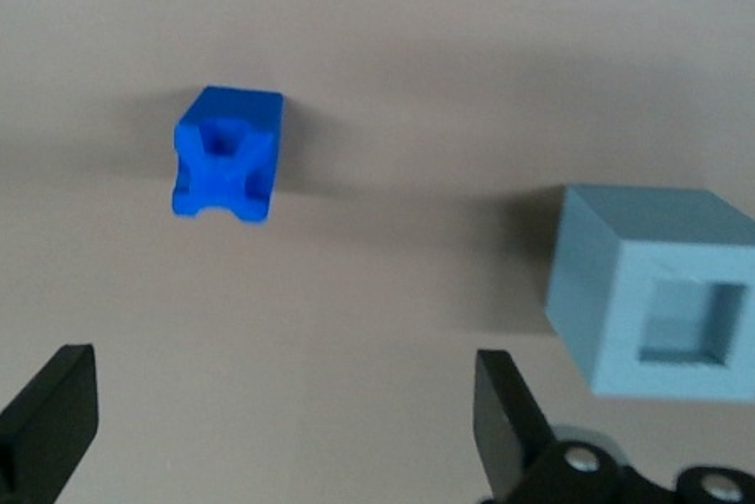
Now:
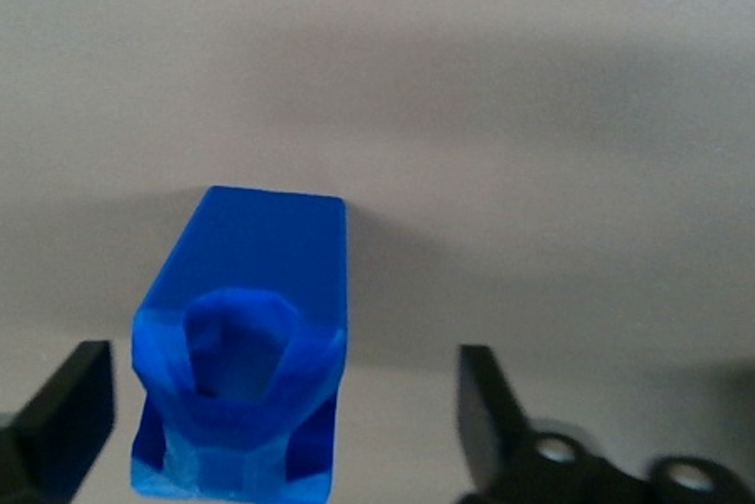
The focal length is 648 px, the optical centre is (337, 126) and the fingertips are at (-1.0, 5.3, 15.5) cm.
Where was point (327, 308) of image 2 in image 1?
[268, 127]
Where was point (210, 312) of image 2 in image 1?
[209, 128]
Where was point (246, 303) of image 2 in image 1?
[227, 126]
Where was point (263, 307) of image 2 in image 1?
[235, 127]
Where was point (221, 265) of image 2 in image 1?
[214, 112]
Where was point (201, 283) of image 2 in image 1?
[204, 116]
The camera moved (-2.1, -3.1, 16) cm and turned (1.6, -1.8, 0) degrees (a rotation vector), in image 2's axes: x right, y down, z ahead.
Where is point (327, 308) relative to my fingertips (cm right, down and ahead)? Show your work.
In image 1: (268, 127)
Lens distortion: small
Corrected for the turn = (268, 127) rotated by (-1.6, 1.8, 0) degrees = (289, 145)
Shift in y = 145 − 308 = -163 px
Pixels from centre = 145 − 126 = 19 px
Depth = (focal length × move down − pixels from centre × move ahead) / shift = (648 × (-3.1) − 19 × 16) / (-163) = (-2008.8 − 304) / (-163) = -2312.8 / (-163) = 14.2 cm
Right of the camera = (x − centre x) × depth / focal length = (327 − 337) × 14.2 / 648 = -0.2 cm
Down from the camera = (y − centre y) × depth / focal length = (308 − 126) × 14.2 / 648 = 4.0 cm
Offset = (right, down, depth) − fingertips = (-0.2, 4.0, 14.2) − (-1.0, 5.3, 15.5) = (0.8, -1.3, -1.3) cm
Would the fingertips close on that exact spot? maybe
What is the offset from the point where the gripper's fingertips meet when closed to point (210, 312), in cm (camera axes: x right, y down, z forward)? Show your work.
In image 1: (209, 128)
Lens distortion: small
Corrected for the turn = (209, 128) rotated by (-1.6, 1.8, 0) degrees = (230, 146)
Shift in y = 146 − 312 = -166 px
Pixels from centre = 146 − 126 = 20 px
Depth = (focal length × move down − pixels from centre × move ahead) / shift = (648 × (-3.1) − 20 × 16) / (-166) = (-2008.8 − 320) / (-166) = -2328.8 / (-166) = 14.0 cm
Right of the camera = (x − centre x) × depth / focal length = (210 − 337) × 14.0 / 648 = -2.7 cm
Down from the camera = (y − centre y) × depth / focal length = (312 − 126) × 14.0 / 648 = 4.0 cm
Offset = (right, down, depth) − fingertips = (-2.7, 4.0, 14.0) − (-1.0, 5.3, 15.5) = (-1.7, -1.3, -1.5) cm
Would the fingertips close on that exact spot? maybe
